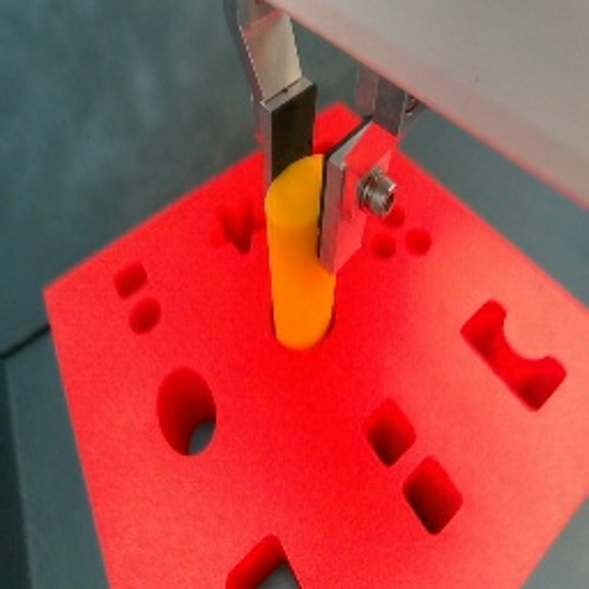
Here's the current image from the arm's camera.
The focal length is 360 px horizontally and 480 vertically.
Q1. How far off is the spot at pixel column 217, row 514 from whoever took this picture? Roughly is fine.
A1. 15 centimetres.

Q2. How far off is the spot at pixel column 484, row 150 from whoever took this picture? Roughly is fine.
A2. 32 centimetres.

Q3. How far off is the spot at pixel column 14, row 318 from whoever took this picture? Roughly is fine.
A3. 25 centimetres.

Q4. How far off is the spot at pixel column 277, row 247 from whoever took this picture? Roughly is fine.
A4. 14 centimetres.

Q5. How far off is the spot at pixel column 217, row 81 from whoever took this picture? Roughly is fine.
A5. 29 centimetres.

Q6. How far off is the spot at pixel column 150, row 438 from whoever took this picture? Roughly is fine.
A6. 17 centimetres.

